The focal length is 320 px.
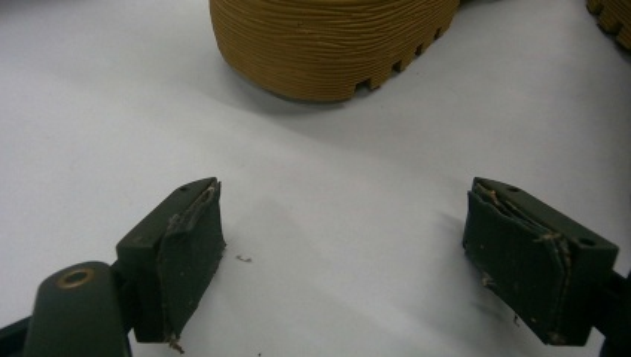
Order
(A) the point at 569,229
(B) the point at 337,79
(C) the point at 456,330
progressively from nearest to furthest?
(A) the point at 569,229 < (C) the point at 456,330 < (B) the point at 337,79

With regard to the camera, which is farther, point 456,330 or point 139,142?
point 139,142

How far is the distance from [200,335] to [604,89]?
0.190m

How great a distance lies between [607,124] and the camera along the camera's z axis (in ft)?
0.434

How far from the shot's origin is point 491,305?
0.309 ft

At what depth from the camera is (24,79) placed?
0.150 metres

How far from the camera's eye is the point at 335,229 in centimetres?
10.8

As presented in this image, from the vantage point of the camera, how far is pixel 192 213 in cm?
7.3

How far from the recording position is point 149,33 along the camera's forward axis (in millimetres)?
169

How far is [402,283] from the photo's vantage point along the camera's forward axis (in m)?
0.098

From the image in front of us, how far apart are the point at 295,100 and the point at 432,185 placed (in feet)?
0.220

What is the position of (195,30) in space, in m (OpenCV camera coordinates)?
(-0.063, -0.078, 0.171)

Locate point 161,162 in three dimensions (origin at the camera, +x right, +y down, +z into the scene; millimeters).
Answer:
(-59, -6, 123)

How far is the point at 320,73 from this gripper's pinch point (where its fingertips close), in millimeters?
47

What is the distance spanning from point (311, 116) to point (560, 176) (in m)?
0.097

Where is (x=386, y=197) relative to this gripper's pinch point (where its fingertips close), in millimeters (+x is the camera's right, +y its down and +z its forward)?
(16, 0, 2)

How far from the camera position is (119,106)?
140 mm

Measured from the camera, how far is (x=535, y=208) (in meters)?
0.070

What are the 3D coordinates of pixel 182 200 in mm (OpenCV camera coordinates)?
(-31, 5, 76)

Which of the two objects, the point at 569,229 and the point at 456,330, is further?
the point at 456,330

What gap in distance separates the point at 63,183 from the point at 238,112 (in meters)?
0.070

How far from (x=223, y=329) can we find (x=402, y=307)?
2.03 inches

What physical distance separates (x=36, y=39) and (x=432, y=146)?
0.672 ft

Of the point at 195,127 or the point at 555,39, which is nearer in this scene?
the point at 195,127

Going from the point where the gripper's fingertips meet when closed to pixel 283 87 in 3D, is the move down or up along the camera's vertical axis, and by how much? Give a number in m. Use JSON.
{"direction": "up", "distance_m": 0.043}

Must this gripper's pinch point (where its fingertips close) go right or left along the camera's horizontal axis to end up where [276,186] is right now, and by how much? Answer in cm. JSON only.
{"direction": "left", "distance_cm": 2.3}

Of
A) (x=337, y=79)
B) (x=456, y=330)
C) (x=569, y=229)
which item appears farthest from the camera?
(x=337, y=79)
